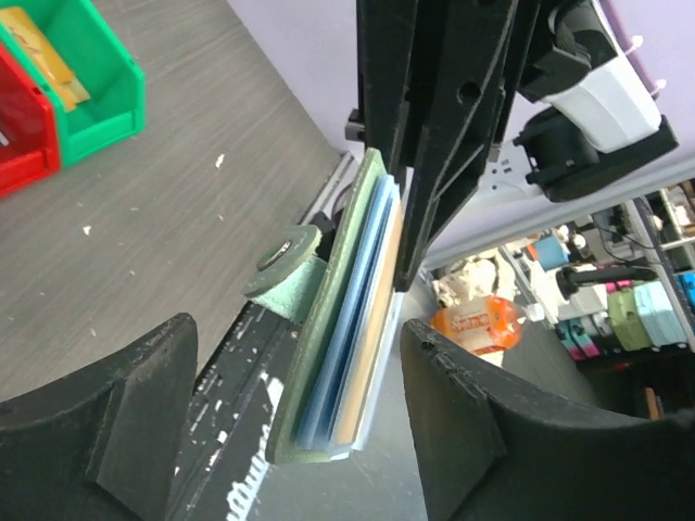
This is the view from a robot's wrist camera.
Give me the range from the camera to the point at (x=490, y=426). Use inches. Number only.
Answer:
3.0
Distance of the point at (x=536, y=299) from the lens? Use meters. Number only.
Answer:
1.523
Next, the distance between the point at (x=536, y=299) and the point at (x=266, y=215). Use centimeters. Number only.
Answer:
111.4
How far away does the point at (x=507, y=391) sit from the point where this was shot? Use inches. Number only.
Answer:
3.4
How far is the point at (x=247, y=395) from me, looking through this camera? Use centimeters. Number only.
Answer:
54.6
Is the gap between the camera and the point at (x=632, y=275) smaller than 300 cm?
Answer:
yep
